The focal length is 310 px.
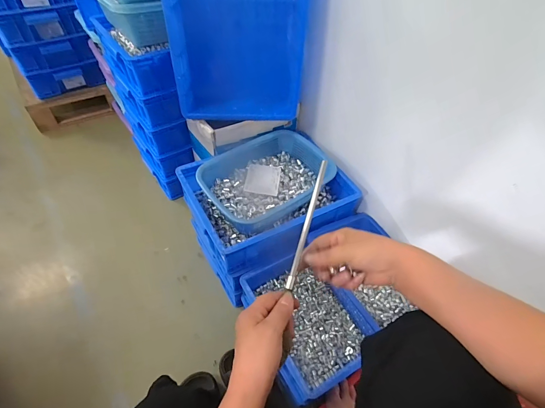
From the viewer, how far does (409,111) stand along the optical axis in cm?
68.6

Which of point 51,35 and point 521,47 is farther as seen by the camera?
point 51,35

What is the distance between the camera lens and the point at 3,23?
112.9 cm

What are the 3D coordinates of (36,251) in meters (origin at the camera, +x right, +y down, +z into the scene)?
(-0.790, 0.163, 1.017)

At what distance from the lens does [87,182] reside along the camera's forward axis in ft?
4.347

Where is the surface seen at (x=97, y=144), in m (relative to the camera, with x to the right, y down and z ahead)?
(-0.800, -0.268, 1.415)

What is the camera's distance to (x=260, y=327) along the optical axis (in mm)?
340

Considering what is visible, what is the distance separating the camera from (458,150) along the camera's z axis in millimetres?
619

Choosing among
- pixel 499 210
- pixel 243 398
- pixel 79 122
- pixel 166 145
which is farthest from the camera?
pixel 79 122

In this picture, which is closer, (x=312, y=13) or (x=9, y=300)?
(x=312, y=13)

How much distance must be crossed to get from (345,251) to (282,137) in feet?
1.990

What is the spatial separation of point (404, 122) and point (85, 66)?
1.355 m

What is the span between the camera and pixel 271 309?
0.370 meters

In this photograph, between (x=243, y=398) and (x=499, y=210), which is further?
(x=499, y=210)

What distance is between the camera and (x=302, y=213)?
830mm

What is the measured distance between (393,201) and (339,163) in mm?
193

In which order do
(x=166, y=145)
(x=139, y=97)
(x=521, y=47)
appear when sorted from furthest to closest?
(x=166, y=145) → (x=139, y=97) → (x=521, y=47)

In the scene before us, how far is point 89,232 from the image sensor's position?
1.214 metres

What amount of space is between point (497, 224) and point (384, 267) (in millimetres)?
370

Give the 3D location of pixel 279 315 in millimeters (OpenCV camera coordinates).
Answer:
(8, 133, 354)

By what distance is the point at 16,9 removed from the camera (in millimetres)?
1127

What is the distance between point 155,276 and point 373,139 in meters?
0.761

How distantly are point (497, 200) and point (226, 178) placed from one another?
2.061 feet
